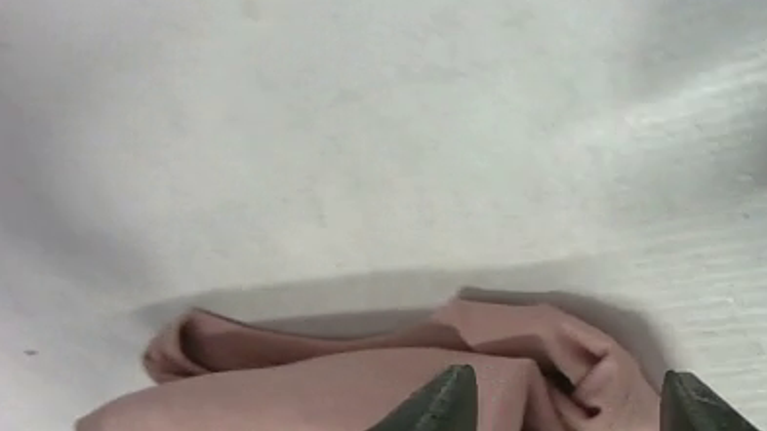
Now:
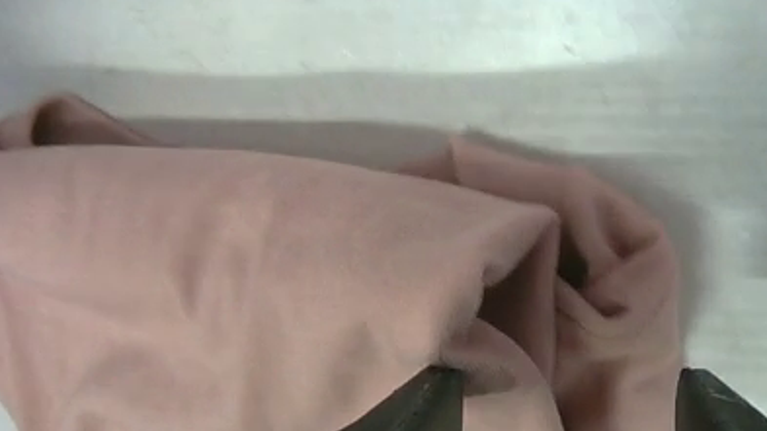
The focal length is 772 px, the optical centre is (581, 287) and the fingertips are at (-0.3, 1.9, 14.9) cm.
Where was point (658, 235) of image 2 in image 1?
[609, 348]
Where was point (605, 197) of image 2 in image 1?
[565, 330]
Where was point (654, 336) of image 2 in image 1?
[637, 412]
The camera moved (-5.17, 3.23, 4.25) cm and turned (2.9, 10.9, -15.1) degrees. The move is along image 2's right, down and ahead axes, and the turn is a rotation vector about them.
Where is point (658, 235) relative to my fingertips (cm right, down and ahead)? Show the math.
Match in image 1: (609, 348)
Lens distortion: small
Without the rotation = (609, 348) rotated by (-2.9, -10.9, 15.1) degrees = (440, 374)
Parallax in x = 440 - 658 = -218 px
Pixels from centre = 440 - 581 = -141 px
Depth = (focal length * move right - pixels from centre * move ahead) / parallax = (772 * (-5.17) - (-141) * 4.25) / (-218) = (-3991.24 - (-599.25)) / (-218) = -3391.99 / (-218) = 15.6 cm
Right of the camera = (x - centre x) * depth / focal length = (658 - 581) * 15.6 / 772 = 1.6 cm
Down from the camera = (y - centre y) * depth / focal length = (235 - 287) * 15.6 / 772 = -1.1 cm
From the fingertips = (right, down, depth) - fingertips = (1.6, -1.1, 15.6) - (-0.3, 1.9, 14.9) = (1.9, -3.0, 0.7) cm
Is that point where the fingertips would close? no
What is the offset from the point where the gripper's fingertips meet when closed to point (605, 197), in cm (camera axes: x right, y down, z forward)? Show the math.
Match in image 1: (565, 330)
Lens distortion: small
Without the rotation = (565, 330) rotated by (-2.9, -10.9, 15.1) degrees = (401, 345)
Parallax in x = 401 - 605 = -204 px
Pixels from centre = 401 - 581 = -180 px
Depth = (focal length * move right - pixels from centre * move ahead) / parallax = (772 * (-5.17) - (-180) * 4.25) / (-204) = (-3991.24 - (-765)) / (-204) = -3226.24 / (-204) = 15.8 cm
Right of the camera = (x - centre x) * depth / focal length = (605 - 581) * 15.8 / 772 = 0.5 cm
Down from the camera = (y - centre y) * depth / focal length = (197 - 287) * 15.8 / 772 = -1.8 cm
From the fingertips = (right, down, depth) - fingertips = (0.5, -1.8, 15.8) - (-0.3, 1.9, 14.9) = (0.8, -3.7, 0.9) cm
Is that point where the fingertips would close? no
